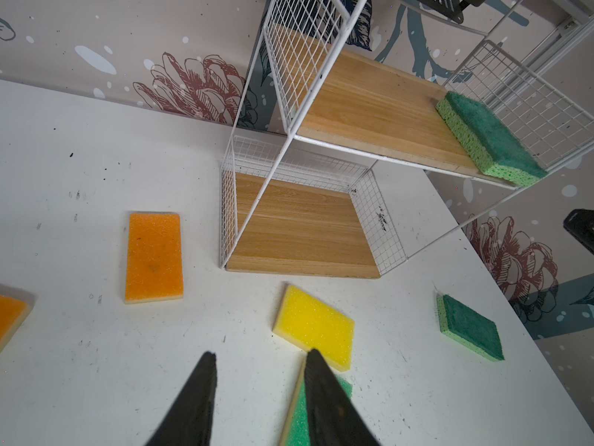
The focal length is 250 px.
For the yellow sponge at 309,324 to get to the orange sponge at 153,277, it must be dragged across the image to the left.
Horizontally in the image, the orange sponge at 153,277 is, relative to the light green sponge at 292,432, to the left.
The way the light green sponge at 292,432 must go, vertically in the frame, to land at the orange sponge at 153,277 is up.
